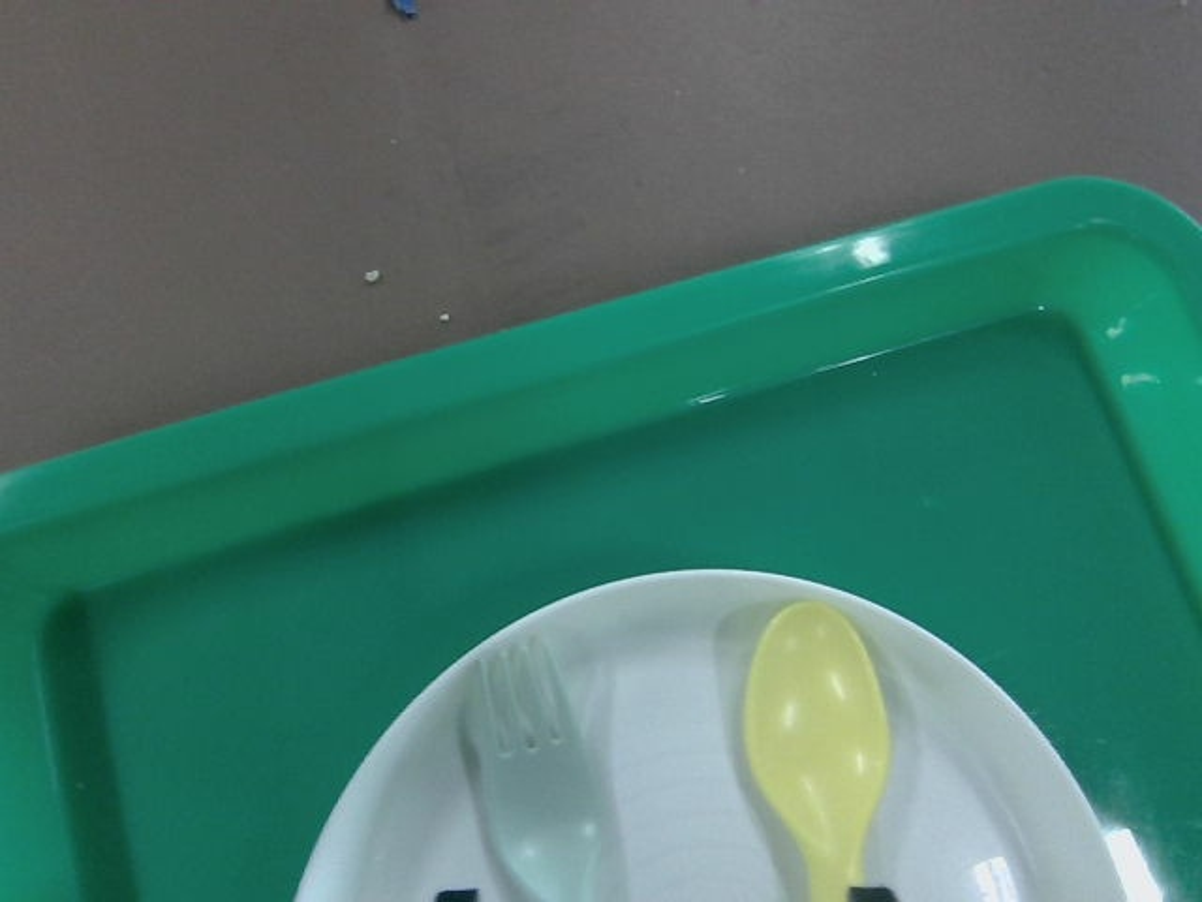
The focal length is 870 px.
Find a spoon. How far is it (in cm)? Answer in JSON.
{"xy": [816, 724], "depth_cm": 20.1}
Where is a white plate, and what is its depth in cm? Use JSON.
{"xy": [986, 818], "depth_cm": 20.8}
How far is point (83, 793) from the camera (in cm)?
20.2
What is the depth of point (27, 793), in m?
0.195
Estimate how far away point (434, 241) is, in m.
0.240
